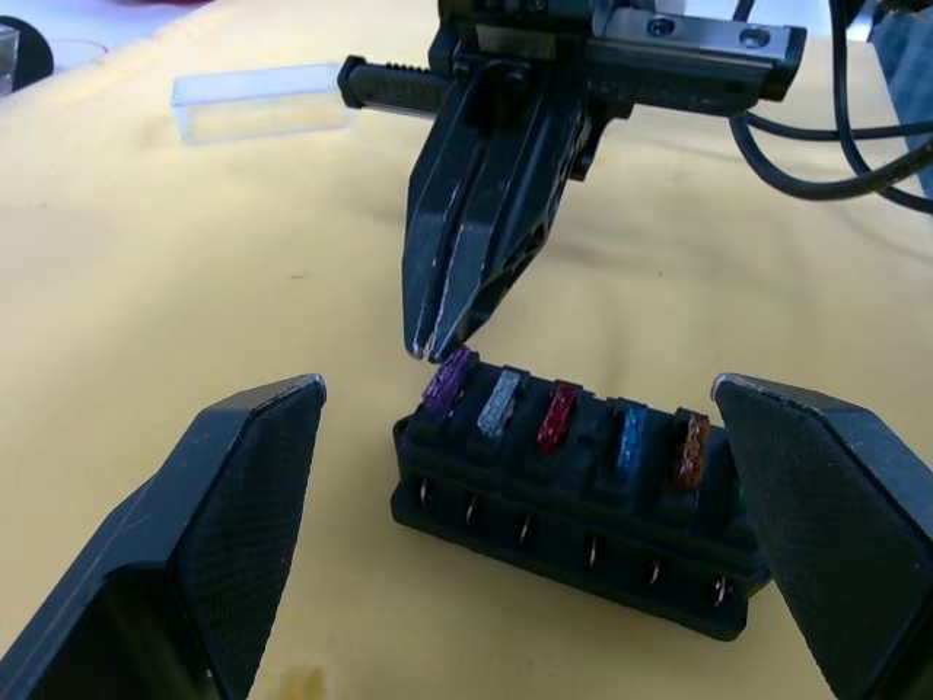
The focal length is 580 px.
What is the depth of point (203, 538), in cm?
6.2
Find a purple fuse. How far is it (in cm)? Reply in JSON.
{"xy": [439, 397], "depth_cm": 15.4}
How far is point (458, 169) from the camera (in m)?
0.141
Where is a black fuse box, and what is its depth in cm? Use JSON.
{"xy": [668, 553], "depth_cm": 13.4}
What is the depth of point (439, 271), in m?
0.133
